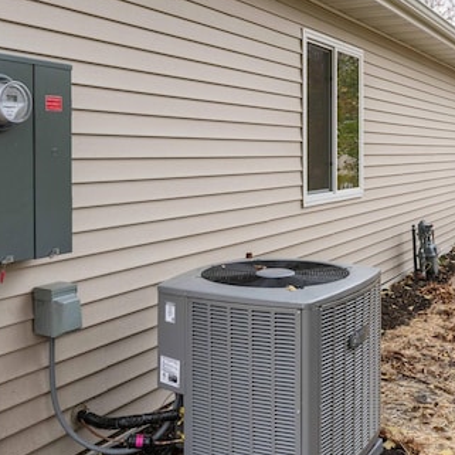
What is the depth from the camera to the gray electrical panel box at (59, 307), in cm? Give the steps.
Edges: (57, 282), (57, 338)
Real size across the view ≈ 23.1 cm
Size in pixels = 338 − 282 = 56 px
Focal length ≈ 640 px
Distance = focal length × real size / size in pixels = 640 × 23.1 / 56 = 264.0 cm
